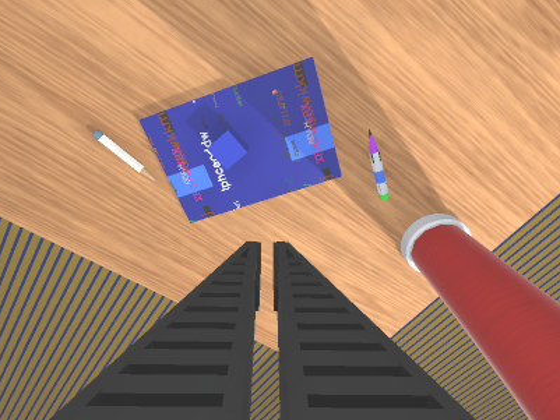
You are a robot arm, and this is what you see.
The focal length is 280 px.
A straight line from the cube at <228, 148> to the marker at <377, 169> would be 185 mm long.
Between the marker at <377, 169> and the cube at <228, 148>, the more distant from the lens is the marker.
Going straight from the pencil at <122, 154> to the book at <271, 136> covers 182 mm.
The real-world distance between the spot at <106, 321> and the spot at <6, 293> is approximately 540 mm.
Taking depth into account, the spot at <405, 144> and the spot at <331, 210> are 123 mm apart.
